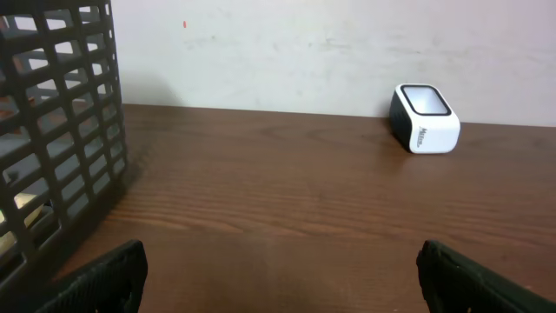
**Question:** Horizontally speaking, is the small white box at (423, 117) right of the tool tip? (Y/N)
**Answer:** Y

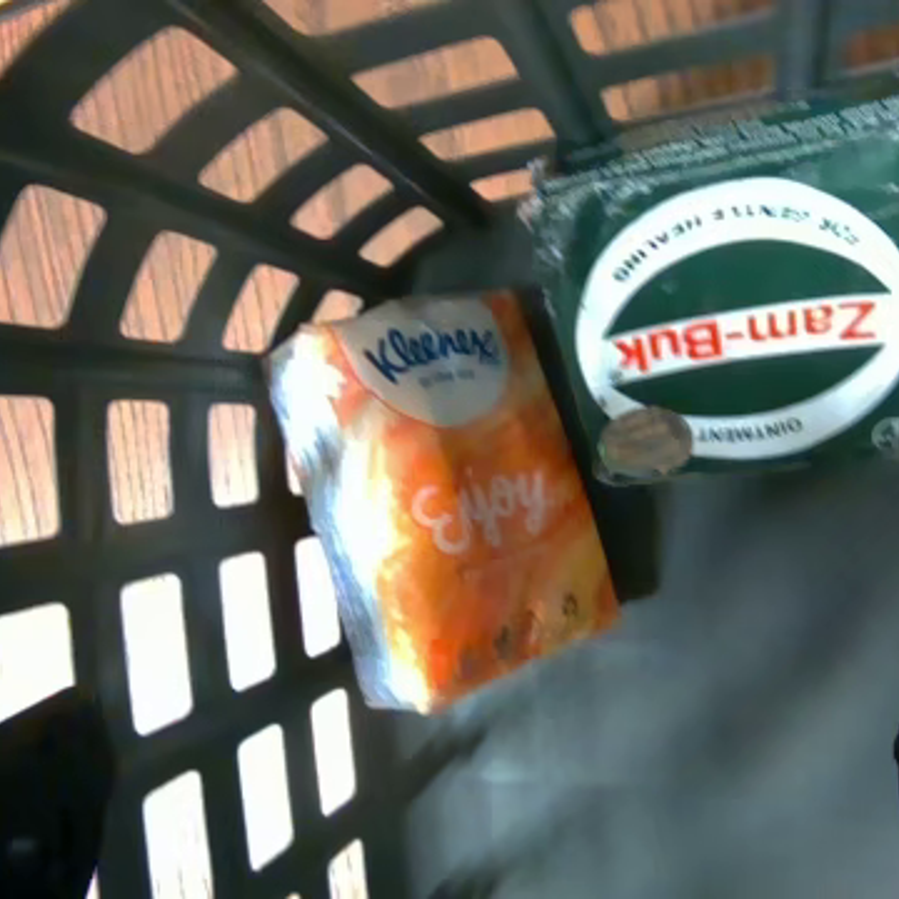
**Question:** Horizontally speaking, is the dark green Zam-Buk box at (737, 228) right of the tool tip? (Y/N)
**Answer:** Y

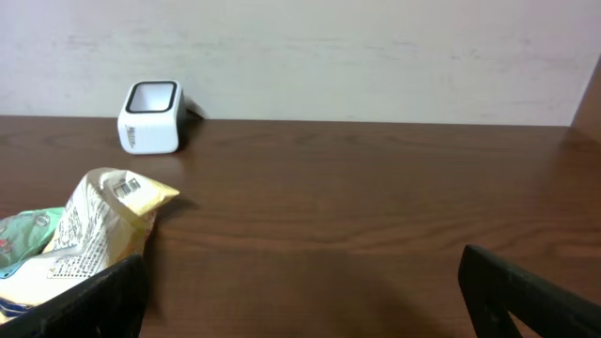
**Question:** Horizontally speaking, is the printed barcode at (128, 187) right of the tool tip? (Y/N)
**Answer:** N

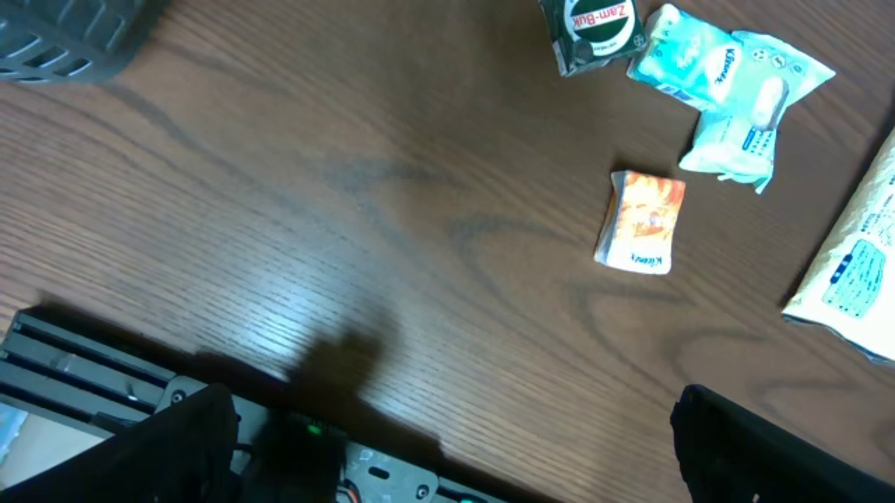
**Question:** Horizontally speaking, is the dark green Zam-Buk box at (595, 27) right of the tool tip? (Y/N)
**Answer:** Y

